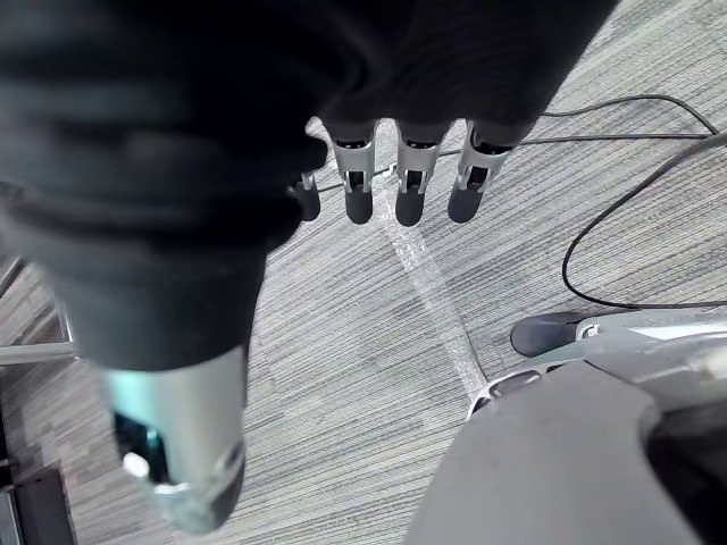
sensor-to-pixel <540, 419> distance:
0.119 m
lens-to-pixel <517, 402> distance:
0.146 m
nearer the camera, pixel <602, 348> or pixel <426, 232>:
pixel <602, 348>
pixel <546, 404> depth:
0.127 m
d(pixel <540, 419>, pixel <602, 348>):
0.155 m
